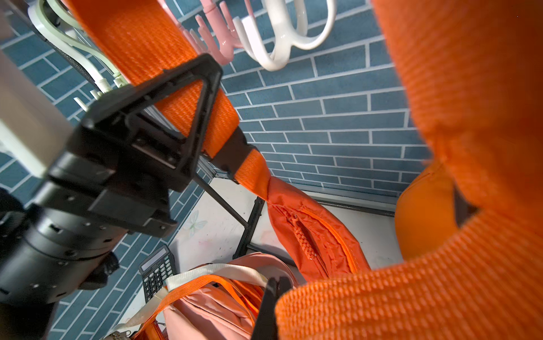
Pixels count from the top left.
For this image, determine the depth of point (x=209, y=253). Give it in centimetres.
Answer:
approx. 64.7 centimetres
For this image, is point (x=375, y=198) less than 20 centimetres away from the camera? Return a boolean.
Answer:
false
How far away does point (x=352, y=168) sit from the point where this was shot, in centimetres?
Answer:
approx. 52.4 centimetres
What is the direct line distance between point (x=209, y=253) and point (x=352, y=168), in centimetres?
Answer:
approx. 52.3 centimetres
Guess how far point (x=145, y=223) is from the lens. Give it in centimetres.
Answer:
approx. 12.7 centimetres
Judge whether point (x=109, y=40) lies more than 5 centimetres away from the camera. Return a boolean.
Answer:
true
